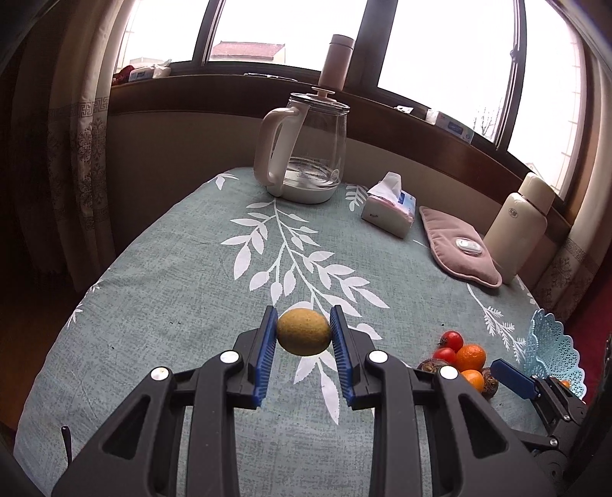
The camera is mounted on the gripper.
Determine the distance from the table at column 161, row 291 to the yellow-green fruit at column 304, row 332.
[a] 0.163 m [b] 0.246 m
[a]
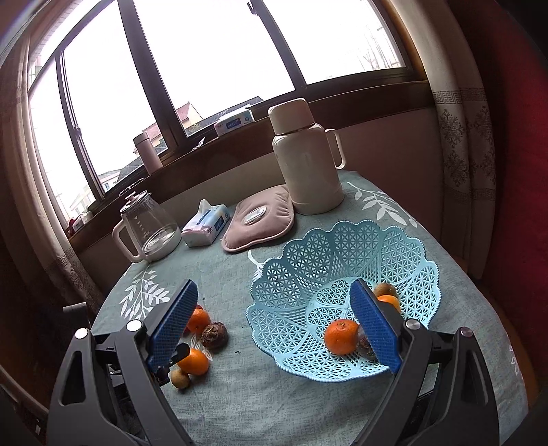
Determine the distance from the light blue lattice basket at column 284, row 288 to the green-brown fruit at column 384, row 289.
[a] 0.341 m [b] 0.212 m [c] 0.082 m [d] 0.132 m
[d]
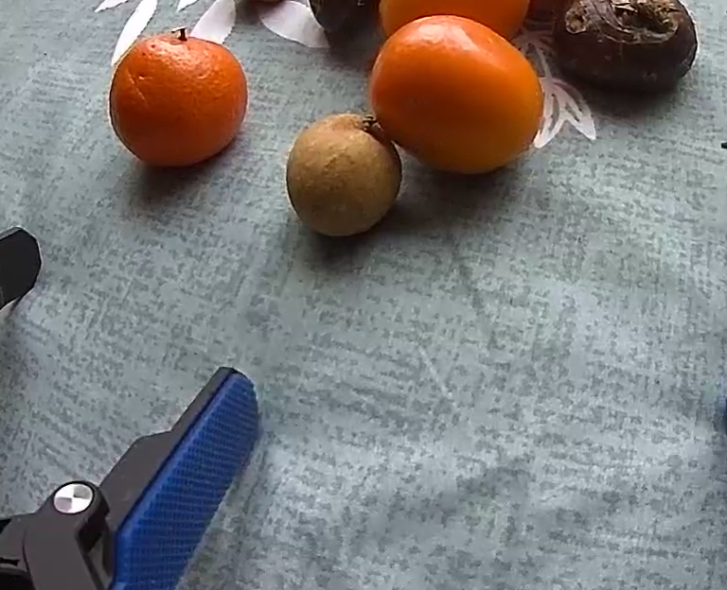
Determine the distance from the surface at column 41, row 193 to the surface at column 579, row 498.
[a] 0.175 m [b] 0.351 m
[a]
